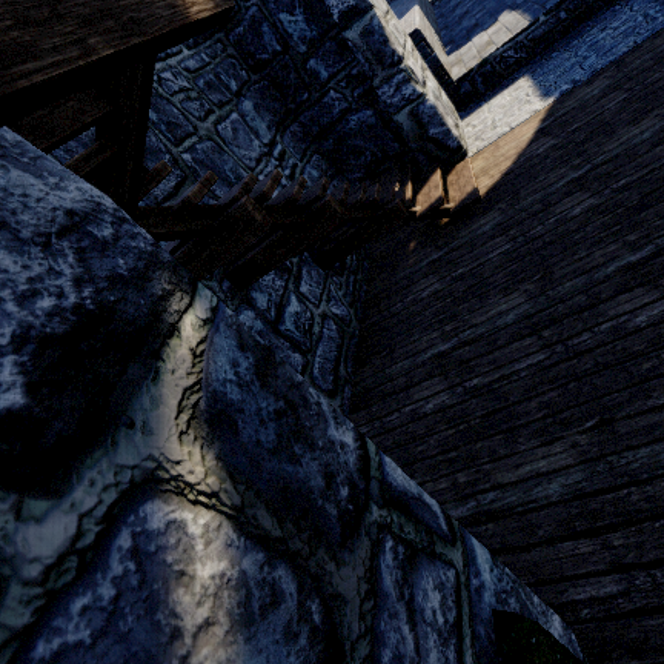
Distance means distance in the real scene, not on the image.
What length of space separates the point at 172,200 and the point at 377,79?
344 centimetres

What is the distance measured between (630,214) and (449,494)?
2.51 m

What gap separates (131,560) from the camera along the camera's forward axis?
2.47 feet

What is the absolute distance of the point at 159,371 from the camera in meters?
0.94

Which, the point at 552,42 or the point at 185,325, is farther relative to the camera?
the point at 552,42

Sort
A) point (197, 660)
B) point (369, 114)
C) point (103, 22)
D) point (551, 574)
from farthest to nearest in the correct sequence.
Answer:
1. point (369, 114)
2. point (551, 574)
3. point (103, 22)
4. point (197, 660)

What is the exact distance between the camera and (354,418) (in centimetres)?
433

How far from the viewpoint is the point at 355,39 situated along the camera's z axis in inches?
222

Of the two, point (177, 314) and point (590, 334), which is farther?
point (590, 334)

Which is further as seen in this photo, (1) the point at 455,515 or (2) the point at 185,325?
(1) the point at 455,515

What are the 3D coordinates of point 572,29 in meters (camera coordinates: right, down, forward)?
(3.54, -4.47, 7.19)

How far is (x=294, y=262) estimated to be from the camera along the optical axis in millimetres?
4874

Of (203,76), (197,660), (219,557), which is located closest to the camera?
(197,660)

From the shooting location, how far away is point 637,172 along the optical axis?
404 centimetres

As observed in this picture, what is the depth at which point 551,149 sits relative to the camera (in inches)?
206

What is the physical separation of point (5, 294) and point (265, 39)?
6340mm

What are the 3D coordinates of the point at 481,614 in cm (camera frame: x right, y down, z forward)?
(44, 82, 150)

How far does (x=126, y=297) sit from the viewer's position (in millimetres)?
956

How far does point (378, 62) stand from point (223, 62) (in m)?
1.85

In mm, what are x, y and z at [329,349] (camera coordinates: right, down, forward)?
(-28, 154, 4668)

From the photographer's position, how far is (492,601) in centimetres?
158

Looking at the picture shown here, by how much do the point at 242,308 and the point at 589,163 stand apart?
11.3ft

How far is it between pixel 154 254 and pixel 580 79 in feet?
21.7
